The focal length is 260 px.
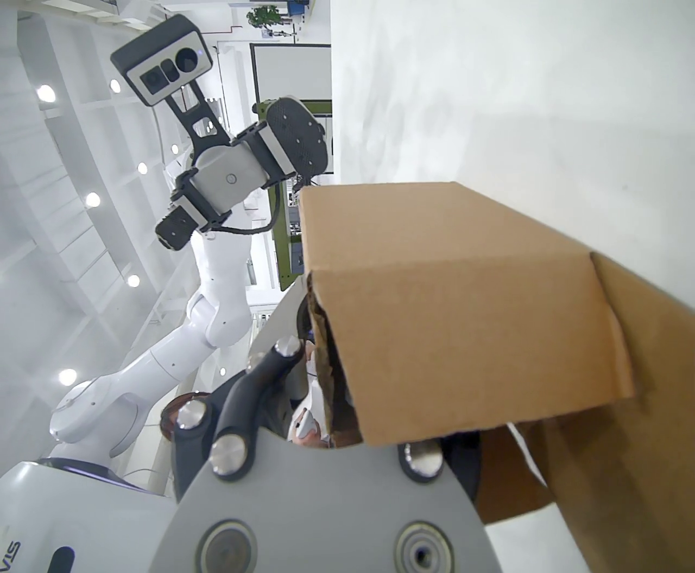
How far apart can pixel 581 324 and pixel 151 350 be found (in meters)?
0.615

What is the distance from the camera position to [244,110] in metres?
5.036

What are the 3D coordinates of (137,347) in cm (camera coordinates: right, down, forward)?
(-341.9, 131.1, 405.1)

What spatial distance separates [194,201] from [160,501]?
1.495ft

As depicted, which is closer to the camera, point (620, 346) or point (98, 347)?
point (620, 346)

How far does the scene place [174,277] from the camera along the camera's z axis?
197.03 inches

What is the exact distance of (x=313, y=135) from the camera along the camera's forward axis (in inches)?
7.45

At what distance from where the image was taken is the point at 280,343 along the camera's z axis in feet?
0.274

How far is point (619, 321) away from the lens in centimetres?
6.2

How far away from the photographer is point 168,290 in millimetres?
4835

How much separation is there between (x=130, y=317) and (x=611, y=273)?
18.017ft

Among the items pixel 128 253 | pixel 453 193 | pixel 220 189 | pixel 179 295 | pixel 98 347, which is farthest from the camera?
pixel 179 295

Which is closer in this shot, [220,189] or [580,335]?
[580,335]

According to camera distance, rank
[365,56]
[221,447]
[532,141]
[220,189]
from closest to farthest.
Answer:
1. [221,447]
2. [532,141]
3. [220,189]
4. [365,56]

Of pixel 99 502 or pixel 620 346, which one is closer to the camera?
pixel 620 346

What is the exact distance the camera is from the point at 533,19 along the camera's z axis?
0.079 meters

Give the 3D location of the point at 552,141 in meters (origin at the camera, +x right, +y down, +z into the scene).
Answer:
(0.068, -0.041, 0.080)

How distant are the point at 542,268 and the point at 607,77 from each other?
0.054 meters

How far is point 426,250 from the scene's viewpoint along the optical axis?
2.67 inches

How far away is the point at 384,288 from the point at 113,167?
5577mm

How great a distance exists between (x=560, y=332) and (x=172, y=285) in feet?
19.600

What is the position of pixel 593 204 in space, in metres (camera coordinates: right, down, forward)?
(0.072, -0.018, 0.070)

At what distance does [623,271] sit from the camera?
0.063 metres
